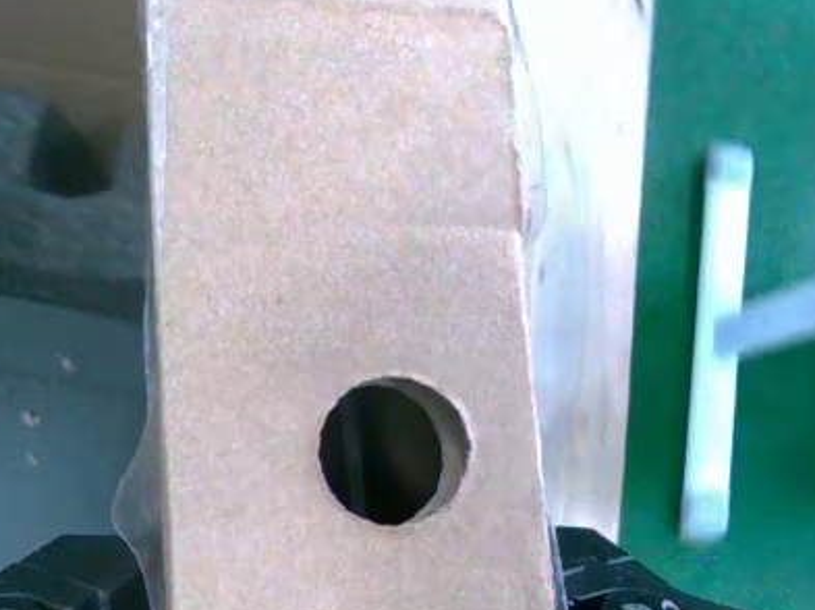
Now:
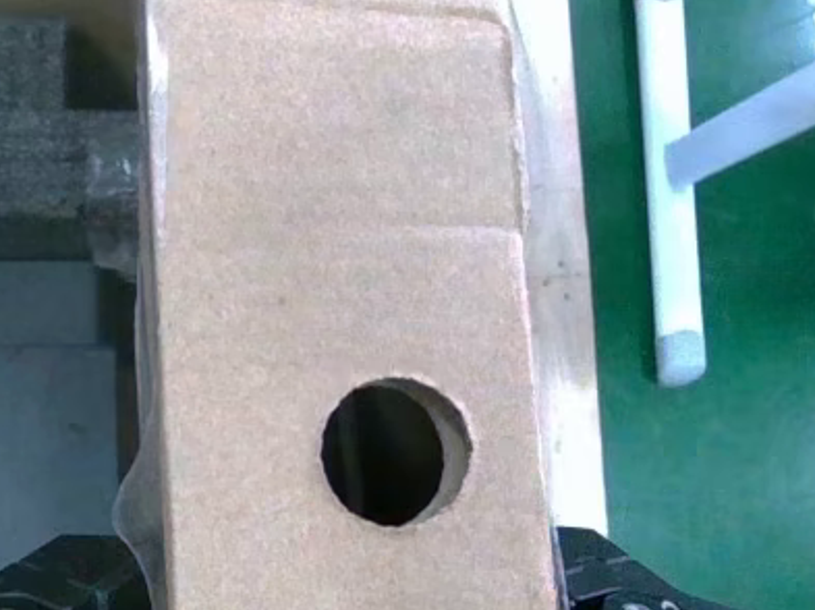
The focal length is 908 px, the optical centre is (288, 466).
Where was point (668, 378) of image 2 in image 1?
[690, 531]
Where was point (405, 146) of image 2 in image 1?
moved
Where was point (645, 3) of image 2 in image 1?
[715, 185]
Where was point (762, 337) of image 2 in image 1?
[785, 511]
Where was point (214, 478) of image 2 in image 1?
moved
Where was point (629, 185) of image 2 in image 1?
[677, 350]
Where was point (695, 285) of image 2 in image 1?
[727, 449]
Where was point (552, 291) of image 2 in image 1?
[590, 431]
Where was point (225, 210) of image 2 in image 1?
moved
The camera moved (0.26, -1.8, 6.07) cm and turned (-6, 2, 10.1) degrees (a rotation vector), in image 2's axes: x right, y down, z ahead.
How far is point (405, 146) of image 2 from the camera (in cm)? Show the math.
In image 1: it moved, so can't triangulate
Depth by eye: about 11.5 cm
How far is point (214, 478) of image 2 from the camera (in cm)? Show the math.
In image 1: it moved, so can't triangulate
Depth by eye: about 10.9 cm
